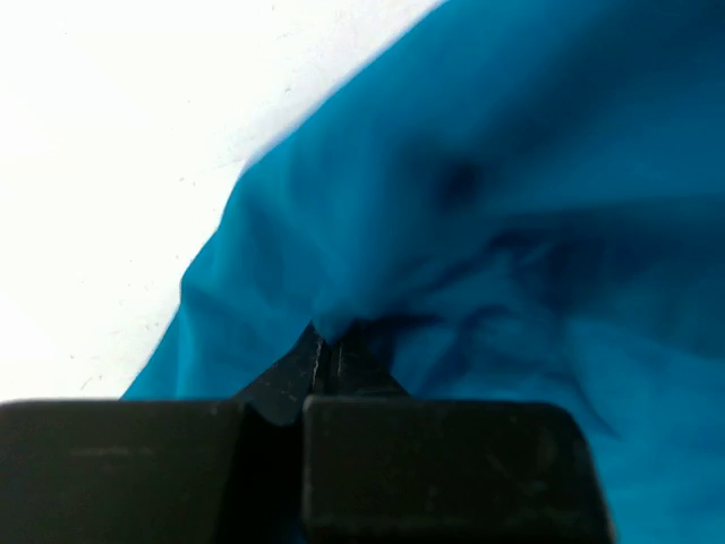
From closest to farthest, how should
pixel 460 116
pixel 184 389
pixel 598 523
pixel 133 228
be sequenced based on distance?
pixel 598 523, pixel 460 116, pixel 184 389, pixel 133 228

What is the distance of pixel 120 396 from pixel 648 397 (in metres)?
0.245

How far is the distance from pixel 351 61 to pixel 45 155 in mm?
156

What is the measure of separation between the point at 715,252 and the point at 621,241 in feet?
0.094

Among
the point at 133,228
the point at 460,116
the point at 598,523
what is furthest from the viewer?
the point at 133,228

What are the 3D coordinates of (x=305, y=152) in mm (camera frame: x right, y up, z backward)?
(-18, 45, -160)

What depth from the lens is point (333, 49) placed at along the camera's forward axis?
0.607ft

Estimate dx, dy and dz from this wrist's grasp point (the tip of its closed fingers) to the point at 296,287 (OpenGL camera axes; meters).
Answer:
(-0.017, 0.012, -0.024)

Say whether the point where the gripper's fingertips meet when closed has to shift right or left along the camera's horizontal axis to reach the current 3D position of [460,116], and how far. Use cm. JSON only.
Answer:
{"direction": "right", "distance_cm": 4.0}

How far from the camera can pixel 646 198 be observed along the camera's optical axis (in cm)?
14.9

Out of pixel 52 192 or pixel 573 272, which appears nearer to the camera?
pixel 573 272

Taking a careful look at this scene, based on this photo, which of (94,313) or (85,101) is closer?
(85,101)

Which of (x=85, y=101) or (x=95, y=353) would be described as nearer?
(x=85, y=101)

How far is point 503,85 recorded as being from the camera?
14.3 cm

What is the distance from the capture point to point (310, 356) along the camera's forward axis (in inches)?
4.13

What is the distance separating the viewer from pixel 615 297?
0.160 meters

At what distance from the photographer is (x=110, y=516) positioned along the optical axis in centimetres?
3.0

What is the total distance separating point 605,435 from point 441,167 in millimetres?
118

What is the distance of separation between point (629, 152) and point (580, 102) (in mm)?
24

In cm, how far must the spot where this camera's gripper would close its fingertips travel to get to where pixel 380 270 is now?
2.5

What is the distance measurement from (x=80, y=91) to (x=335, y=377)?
0.200 meters

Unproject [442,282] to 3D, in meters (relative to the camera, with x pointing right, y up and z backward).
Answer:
(0.033, -0.002, -0.166)

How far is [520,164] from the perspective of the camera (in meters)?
0.151

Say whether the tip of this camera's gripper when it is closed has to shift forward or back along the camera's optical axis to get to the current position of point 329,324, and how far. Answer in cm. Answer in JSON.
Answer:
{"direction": "back", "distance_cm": 1.8}

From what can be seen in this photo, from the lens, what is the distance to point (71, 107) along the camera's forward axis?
0.209 m

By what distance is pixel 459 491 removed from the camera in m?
0.031

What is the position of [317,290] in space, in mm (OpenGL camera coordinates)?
(-14, -5, -169)
